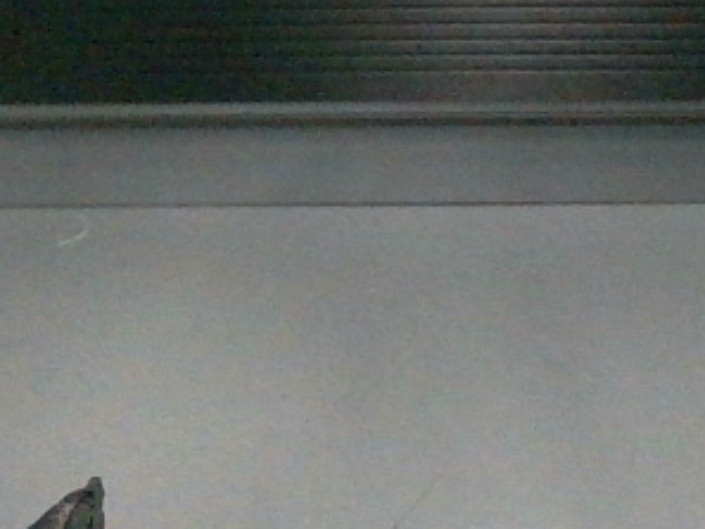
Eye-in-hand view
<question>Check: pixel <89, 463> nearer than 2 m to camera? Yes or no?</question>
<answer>yes</answer>
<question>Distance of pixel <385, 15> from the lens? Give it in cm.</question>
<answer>129.8 cm</answer>
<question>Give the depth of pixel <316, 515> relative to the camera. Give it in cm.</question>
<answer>92.0 cm</answer>
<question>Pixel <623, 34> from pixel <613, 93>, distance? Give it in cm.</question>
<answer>8.4 cm</answer>
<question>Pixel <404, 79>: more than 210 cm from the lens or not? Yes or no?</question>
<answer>no</answer>
